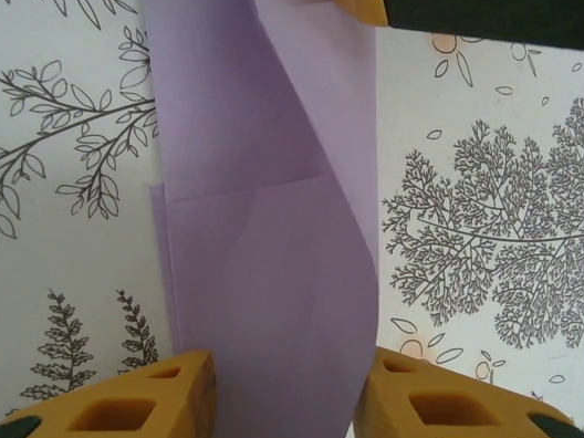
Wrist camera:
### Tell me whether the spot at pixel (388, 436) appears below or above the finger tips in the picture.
below

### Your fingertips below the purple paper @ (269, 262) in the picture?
yes

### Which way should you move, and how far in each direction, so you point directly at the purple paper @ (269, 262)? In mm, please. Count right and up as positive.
(-3, 21)

